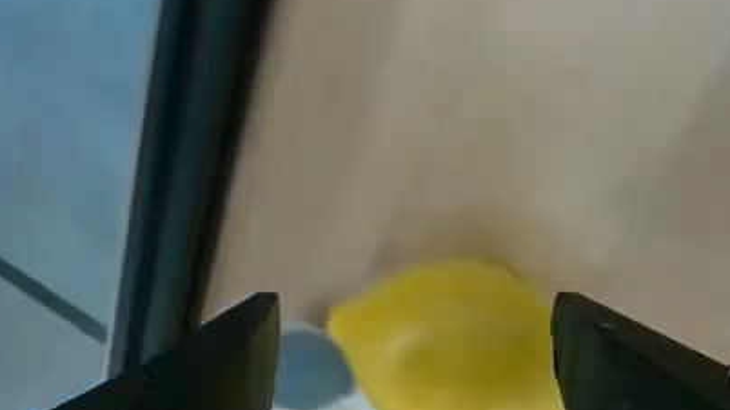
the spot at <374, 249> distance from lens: 6.4 in.
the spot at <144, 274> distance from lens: 7.1 in.
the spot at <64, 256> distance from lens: 58.8 in.
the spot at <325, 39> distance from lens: 5.8 in.
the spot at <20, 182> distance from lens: 57.7 in.
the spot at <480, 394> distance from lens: 5.3 in.
